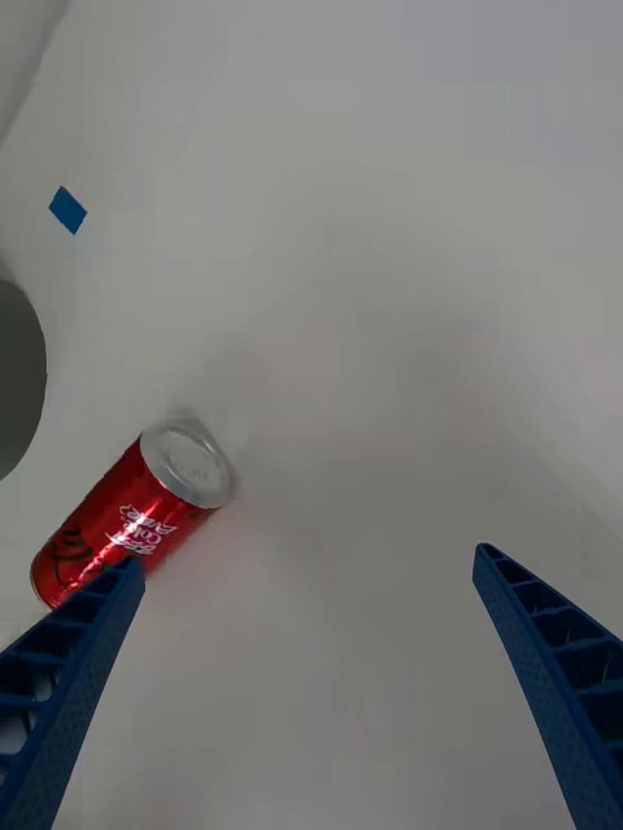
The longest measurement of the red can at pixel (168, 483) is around 0.114 metres.
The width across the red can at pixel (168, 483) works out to 0.048 metres.
